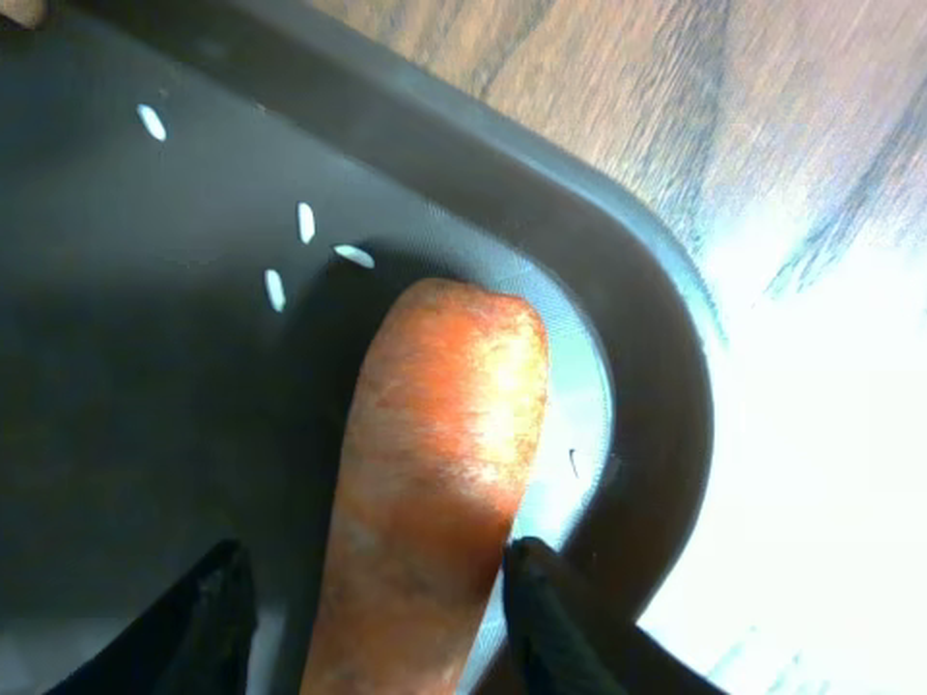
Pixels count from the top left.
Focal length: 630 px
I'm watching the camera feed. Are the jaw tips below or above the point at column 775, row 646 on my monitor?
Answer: above
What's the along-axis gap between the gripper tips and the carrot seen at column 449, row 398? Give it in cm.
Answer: 0.6cm
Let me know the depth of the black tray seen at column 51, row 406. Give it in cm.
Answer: 11.3cm
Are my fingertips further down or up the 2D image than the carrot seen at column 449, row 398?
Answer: down
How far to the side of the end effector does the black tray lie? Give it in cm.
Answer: left 5.8cm
